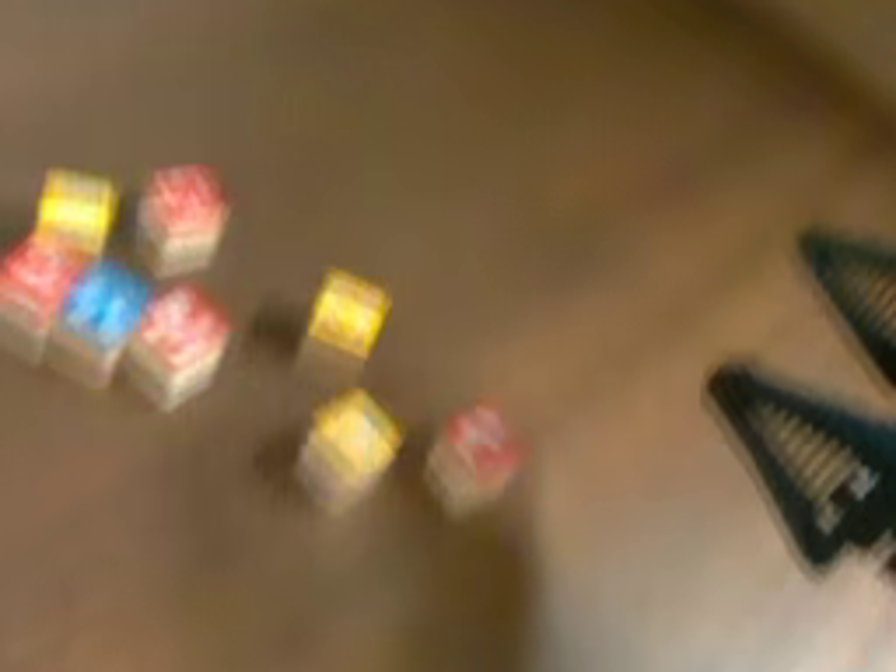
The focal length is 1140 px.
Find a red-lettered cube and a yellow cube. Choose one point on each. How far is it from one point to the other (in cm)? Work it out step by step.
Red-lettered cube: at (183, 330), depth ≈ 52.2 cm
Yellow cube: at (75, 197), depth ≈ 54.7 cm
Difference across the image ≈ 8.7 cm
Depth difference = 54.7 − 52.2 = 2.5 cm
Distance = √(difference across the image² + depth difference²) = √(8.7² + 2.5²) = 9.1 cm
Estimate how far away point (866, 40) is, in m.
0.981
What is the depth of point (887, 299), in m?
0.491
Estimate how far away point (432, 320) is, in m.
0.626
